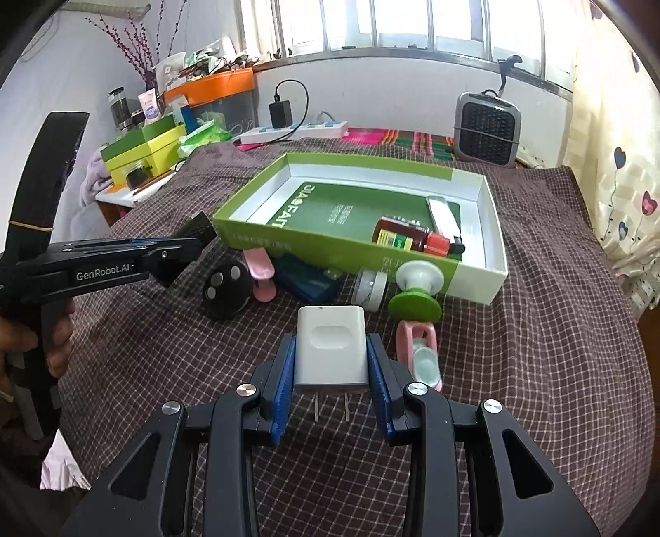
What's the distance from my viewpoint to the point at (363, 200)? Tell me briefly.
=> Roughly 10.1 inches from the viewpoint.
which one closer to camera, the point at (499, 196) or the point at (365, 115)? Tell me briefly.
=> The point at (499, 196) sits closer.
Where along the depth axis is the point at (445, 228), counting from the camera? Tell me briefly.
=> Roughly 8.0 inches.
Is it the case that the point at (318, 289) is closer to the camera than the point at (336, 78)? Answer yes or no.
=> Yes.
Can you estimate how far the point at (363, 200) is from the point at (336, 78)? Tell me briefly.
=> 20.1 inches or so.
